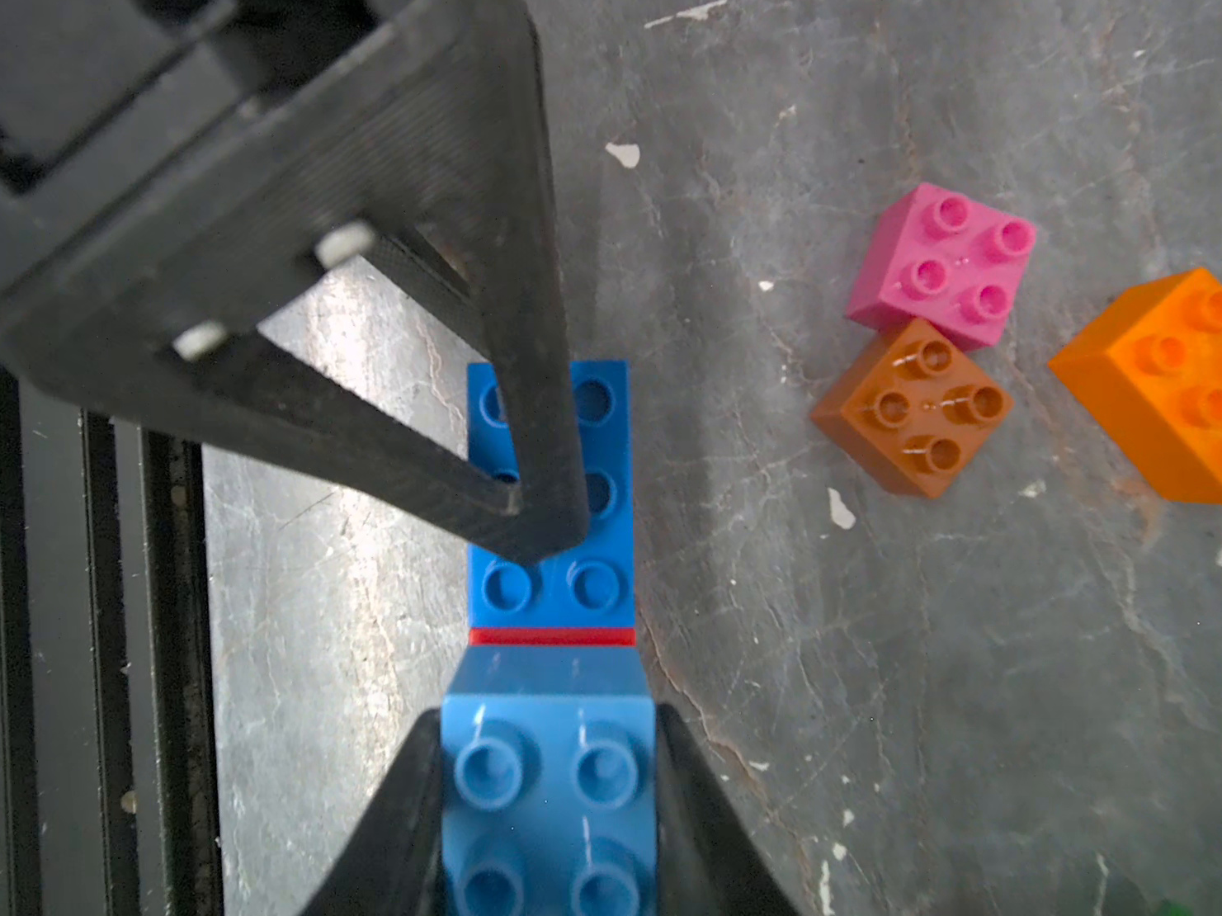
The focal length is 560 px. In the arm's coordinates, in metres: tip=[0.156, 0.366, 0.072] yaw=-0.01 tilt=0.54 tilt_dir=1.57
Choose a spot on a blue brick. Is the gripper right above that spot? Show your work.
Blue brick: at (546, 715)
Spot straight below the gripper: (548, 736)
Gap right in the image ≈ 0.000 m
Gap up in the image ≈ 0.009 m
Image right, in the arm's axes = (cos(yaw), sin(yaw)) = (cos(-0.01), sin(-0.01)) = (1.000, -0.010)
Image up, in the arm's axes = (-sin(yaw), cos(yaw)) = (0.010, 1.000)
Move = gap right × image right + gap up × image up = 0.000 × (1.000, -0.010) + 0.009 × (0.010, 1.000) = (0.000, 0.009) m
Target = tip + move = (0.156, 0.366) + (0.000, 0.009) = (0.156, 0.375) m
Distance to move = √(0.000² + 0.009²) = 0.009 m
Lined up (within 0.02 m)? 0.009 < 0.02, so yes
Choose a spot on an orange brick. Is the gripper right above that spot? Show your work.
Orange brick: at (1179, 374)
Spot straight below the gripper: (548, 736)
Gap right in the image ≈ 0.157 m
Gap up in the image ≈ 0.065 m
Image right, in the arm's axes = (cos(yaw), sin(yaw)) = (cos(-0.01), sin(-0.01)) = (1.000, -0.010)
Image up, in the arm's axes = (-sin(yaw), cos(yaw)) = (0.010, 1.000)
Move = gap right × image right + gap up × image up = 0.157 × (1.000, -0.010) + 0.065 × (0.010, 1.000) = (0.158, 0.063) m
Target = tip + move = (0.156, 0.366) + (0.158, 0.063) = (0.314, 0.429) m
Distance to move = √(0.158² + 0.063²) = 0.170 m
Lined up (within 0.02 m)? 0.170 ≥ 0.02, so no
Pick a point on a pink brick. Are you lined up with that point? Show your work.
Pink brick: at (948, 253)
Spot straight below the gripper: (548, 736)
Gap right in the image ≈ 0.103 m
Gap up in the image ≈ 0.094 m
Image right, in the arm's axes = (cos(yaw), sin(yaw)) = (cos(-0.01), sin(-0.01)) = (1.000, -0.010)
Image up, in the arm's axes = (-sin(yaw), cos(yaw)) = (0.010, 1.000)
Move = gap right × image right + gap up × image up = 0.103 × (1.000, -0.010) + 0.094 × (0.010, 1.000) = (0.104, 0.093) m
Target = tip + move = (0.156, 0.366) + (0.104, 0.093) = (0.260, 0.459) m
Distance to move = √(0.104² + 0.093²) = 0.140 m
Lined up (within 0.02 m)? 0.140 ≥ 0.02, so no
